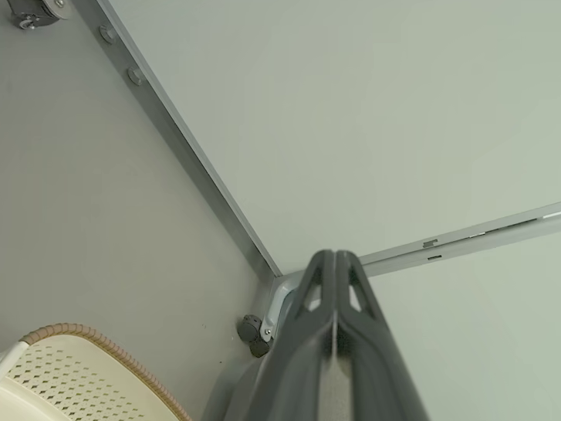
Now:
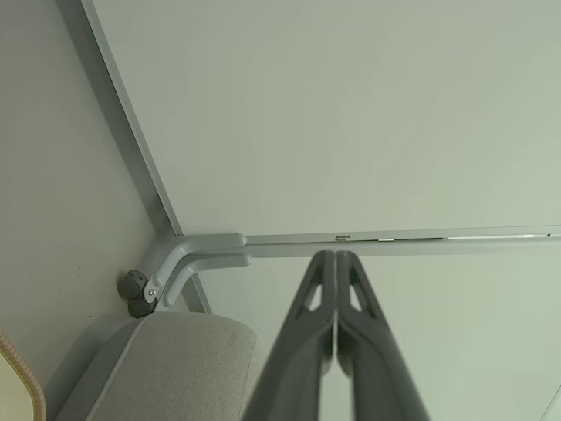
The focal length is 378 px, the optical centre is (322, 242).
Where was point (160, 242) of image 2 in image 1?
[264, 285]
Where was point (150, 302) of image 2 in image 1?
[268, 340]
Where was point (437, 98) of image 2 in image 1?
[493, 81]
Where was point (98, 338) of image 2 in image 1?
[230, 381]
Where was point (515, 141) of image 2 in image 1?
out of view
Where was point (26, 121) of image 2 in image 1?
[140, 207]
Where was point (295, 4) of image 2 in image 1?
[334, 41]
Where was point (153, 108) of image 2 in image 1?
[234, 169]
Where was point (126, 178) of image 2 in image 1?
[224, 236]
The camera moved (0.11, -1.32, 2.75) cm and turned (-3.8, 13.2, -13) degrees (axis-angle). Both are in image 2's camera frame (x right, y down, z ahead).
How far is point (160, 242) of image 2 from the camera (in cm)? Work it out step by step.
In image 1: (264, 285)
Lens distortion: small
With the camera's turn undone = (264, 285) rotated by (3.8, -13.2, 13) degrees = (165, 237)
Shift in x = 165 - 160 = 5 px, too small to triangulate
Depth by eye ~ 97.1 cm
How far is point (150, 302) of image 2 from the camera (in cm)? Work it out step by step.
In image 1: (268, 340)
Lens distortion: small
With the camera's turn undone = (268, 340) rotated by (3.8, -13.2, 13) degrees = (157, 294)
Shift in y = 294 - 302 = -8 px, too small to triangulate
Depth by eye ~ 82.8 cm
